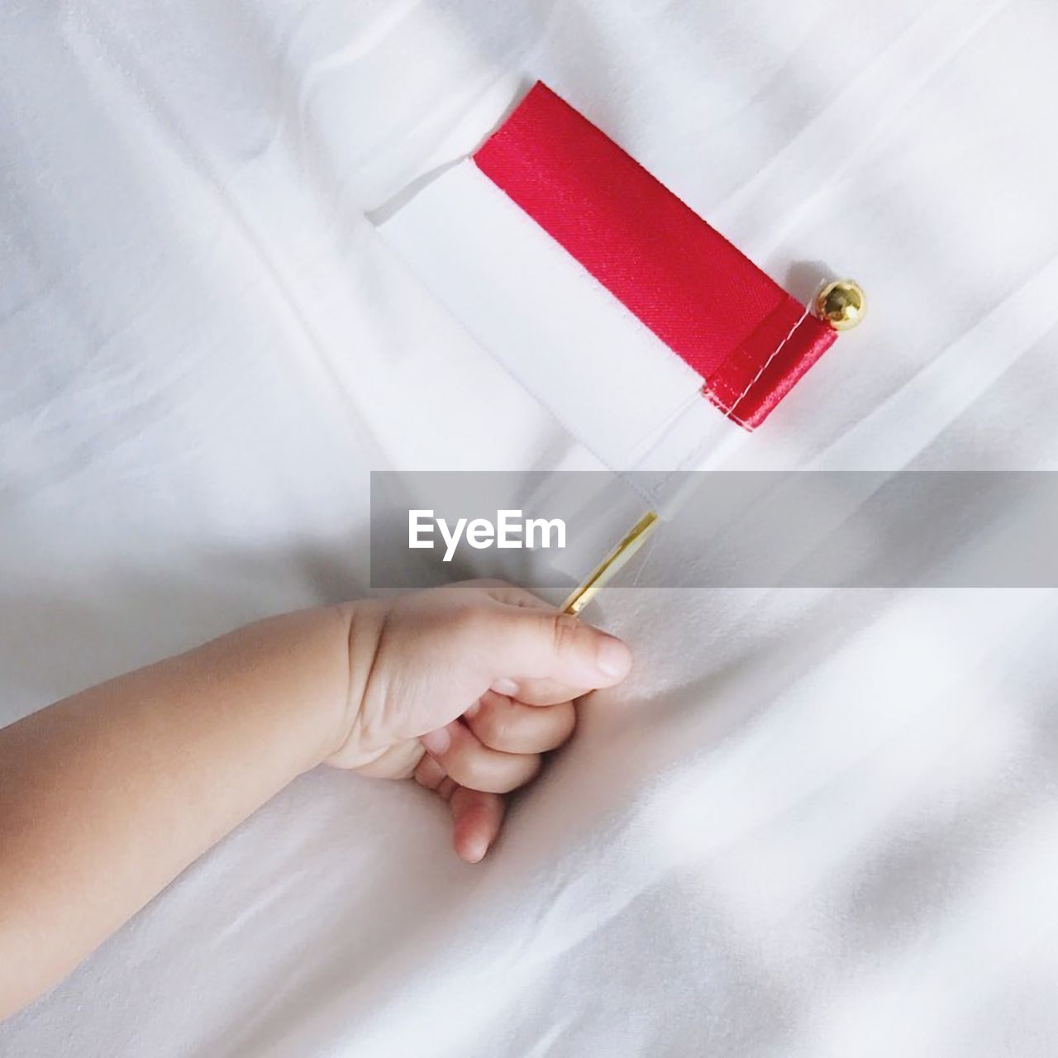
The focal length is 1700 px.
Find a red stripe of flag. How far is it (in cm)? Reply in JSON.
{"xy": [655, 257], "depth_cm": 30.6}
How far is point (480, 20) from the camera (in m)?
0.312
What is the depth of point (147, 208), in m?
0.332
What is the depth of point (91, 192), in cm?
33.5
